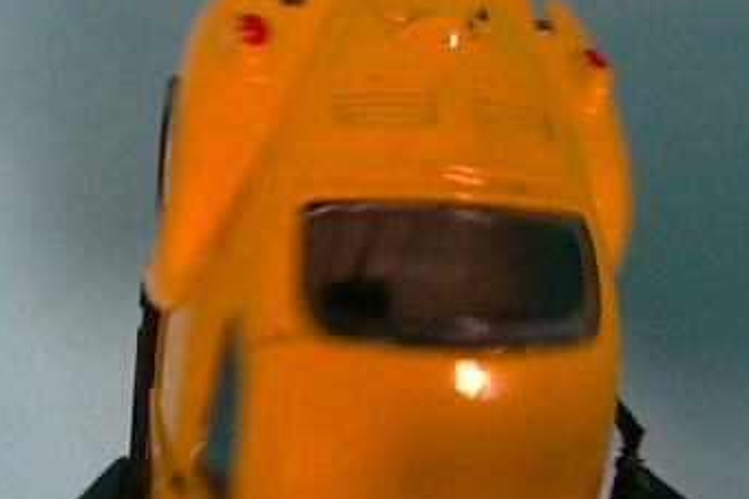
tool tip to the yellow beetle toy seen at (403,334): 35 mm.
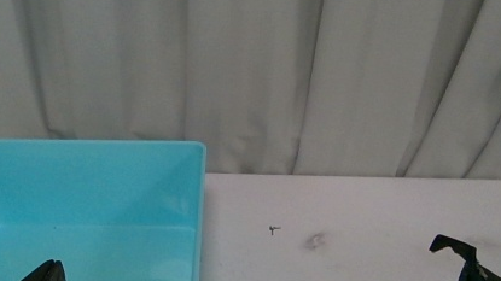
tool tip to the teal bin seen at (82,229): 436 mm.
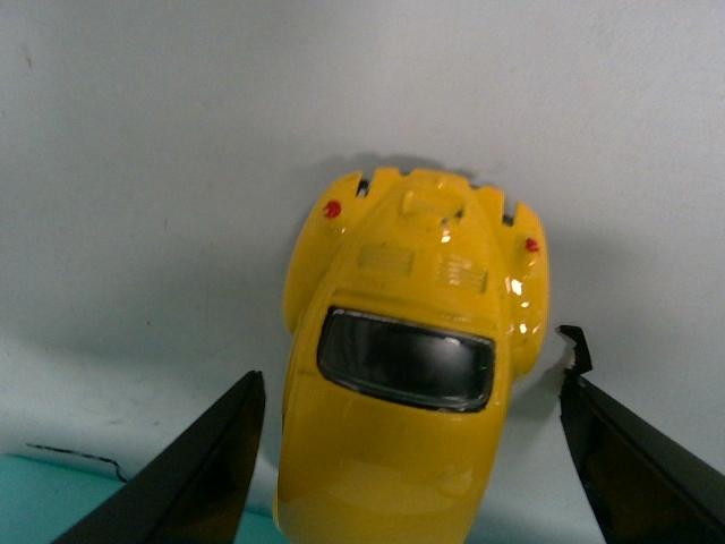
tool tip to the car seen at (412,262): 38 mm.
